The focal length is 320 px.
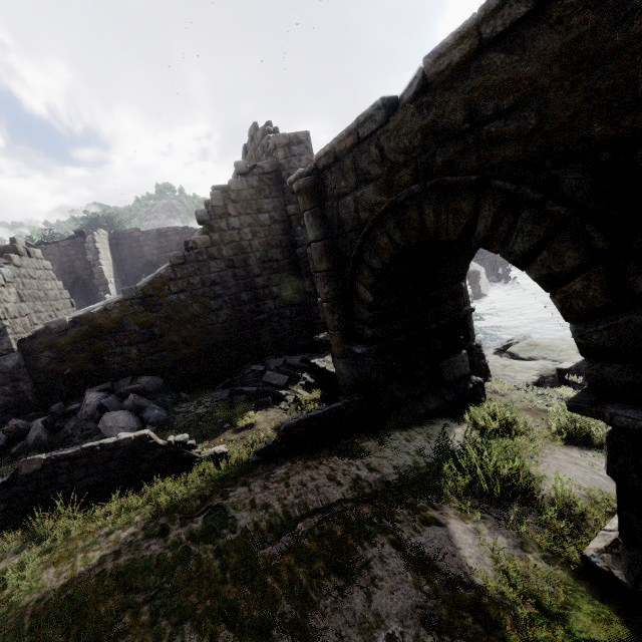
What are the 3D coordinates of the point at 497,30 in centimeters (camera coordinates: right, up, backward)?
(160, 263, -291)

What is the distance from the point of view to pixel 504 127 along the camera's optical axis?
10.3ft

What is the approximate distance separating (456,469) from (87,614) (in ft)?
16.4

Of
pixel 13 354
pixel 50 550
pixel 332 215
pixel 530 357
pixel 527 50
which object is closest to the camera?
pixel 527 50

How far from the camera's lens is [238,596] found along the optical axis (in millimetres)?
3305

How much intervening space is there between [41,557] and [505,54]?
7541mm

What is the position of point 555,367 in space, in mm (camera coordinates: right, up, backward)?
(7525, -1499, -10312)

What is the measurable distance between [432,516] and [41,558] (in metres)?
4.88

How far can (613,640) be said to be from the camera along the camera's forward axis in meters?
2.81

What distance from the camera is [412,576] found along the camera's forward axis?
3359 mm

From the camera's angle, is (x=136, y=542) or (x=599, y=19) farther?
(x=136, y=542)

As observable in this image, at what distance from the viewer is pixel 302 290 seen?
38.3 feet

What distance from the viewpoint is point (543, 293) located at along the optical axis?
2594 centimetres

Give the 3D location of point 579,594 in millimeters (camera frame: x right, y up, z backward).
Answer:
(2565, -2714, -3188)

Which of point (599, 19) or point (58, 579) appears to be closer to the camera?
point (599, 19)

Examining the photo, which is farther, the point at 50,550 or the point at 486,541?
the point at 50,550

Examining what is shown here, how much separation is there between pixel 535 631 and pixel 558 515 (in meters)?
1.65

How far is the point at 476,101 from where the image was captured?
10.8ft

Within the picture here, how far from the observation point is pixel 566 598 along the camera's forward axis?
10.3 ft

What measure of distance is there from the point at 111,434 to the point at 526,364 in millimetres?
12366

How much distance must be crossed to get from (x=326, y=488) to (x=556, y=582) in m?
2.80

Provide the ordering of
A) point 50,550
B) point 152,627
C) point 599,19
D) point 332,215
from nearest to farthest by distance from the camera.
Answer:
1. point 599,19
2. point 152,627
3. point 50,550
4. point 332,215

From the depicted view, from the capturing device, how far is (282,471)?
208 inches
